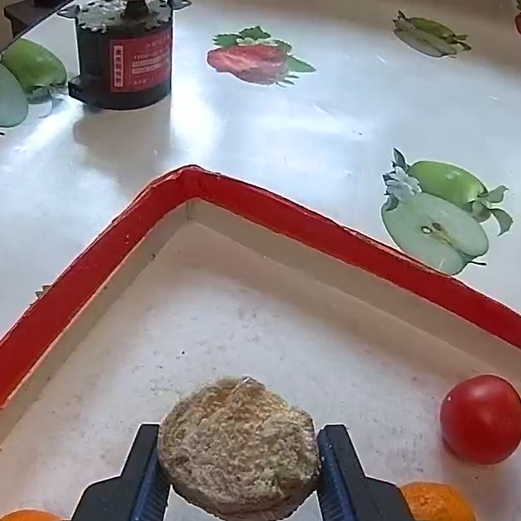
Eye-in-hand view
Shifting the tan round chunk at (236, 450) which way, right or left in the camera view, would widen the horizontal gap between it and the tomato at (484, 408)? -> Left
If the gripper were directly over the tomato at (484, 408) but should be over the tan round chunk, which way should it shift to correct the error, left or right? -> Left
